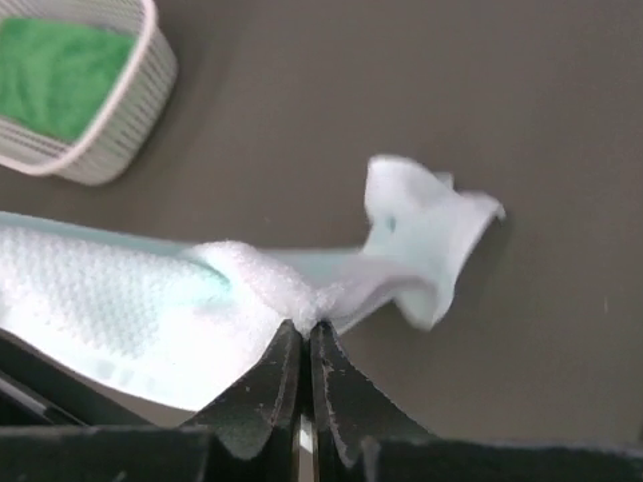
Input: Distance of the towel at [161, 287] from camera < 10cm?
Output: nope
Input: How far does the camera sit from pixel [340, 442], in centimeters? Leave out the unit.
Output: 6.5
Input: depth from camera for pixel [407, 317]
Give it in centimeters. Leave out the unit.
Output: 45.3
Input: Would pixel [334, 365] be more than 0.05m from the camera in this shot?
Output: yep
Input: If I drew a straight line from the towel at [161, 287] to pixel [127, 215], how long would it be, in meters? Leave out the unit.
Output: 0.453
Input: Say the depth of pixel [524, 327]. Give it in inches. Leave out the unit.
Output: 16.5
